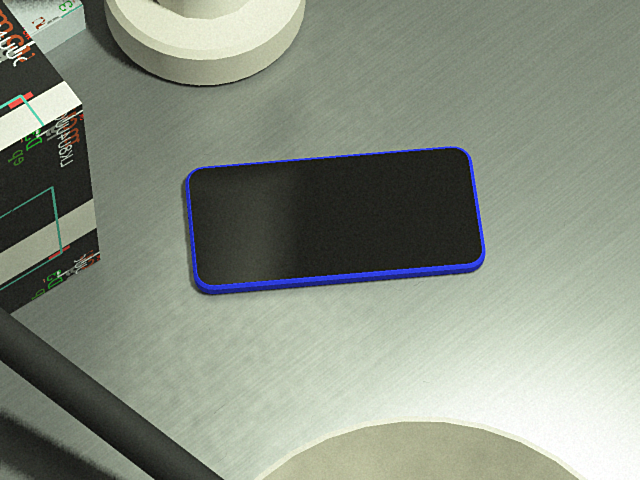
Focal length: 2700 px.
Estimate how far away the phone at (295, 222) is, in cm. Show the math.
True size ~ 16.0 cm
Endpoints: (190, 231), (478, 207)
Apparent size = sqrt((478 - 190)**2 + (231 - 207)**2) = 289 px
Depth = focal length * true size / apparent size = 2700 * 16.0 / 289 = 149.5 cm
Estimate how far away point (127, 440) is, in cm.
137.3
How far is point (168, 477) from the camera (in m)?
1.372
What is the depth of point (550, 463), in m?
1.384
